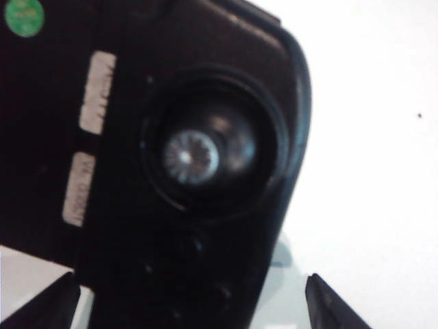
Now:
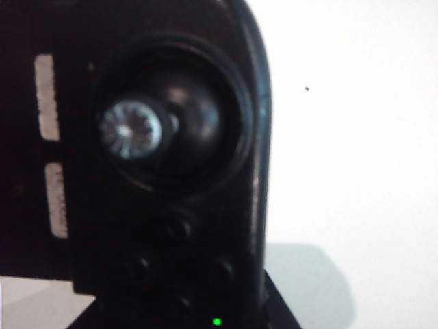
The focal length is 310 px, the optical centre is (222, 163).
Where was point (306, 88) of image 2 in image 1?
[419, 115]
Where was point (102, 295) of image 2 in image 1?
on the gripper
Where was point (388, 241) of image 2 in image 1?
out of view
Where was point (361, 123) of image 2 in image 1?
out of view
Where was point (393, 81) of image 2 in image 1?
out of view
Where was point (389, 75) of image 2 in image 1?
out of view
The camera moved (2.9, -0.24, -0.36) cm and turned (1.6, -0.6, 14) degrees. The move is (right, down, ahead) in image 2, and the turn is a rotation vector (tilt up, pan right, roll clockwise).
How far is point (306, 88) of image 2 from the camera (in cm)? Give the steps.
In image 1: (419, 115)
Lens distortion: small
With the camera's turn undone = (419, 115) rotated by (-1.6, 0.6, -14) degrees = (406, 77)
Shift in x = 406 - 306 = 100 px
Pixels from centre = 406 - 222 = 184 px
Depth = (focal length * move right - pixels from centre * move ahead) / shift = (310 * 2.9 - 184 * (-0.36)) / 100 = (899 - (-66.24)) / 100 = 965.24 / 100 = 9.7 cm
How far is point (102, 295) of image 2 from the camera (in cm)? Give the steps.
In image 1: it moves with the camera, so can't triangulate
Depth by eye: about 7.8 cm
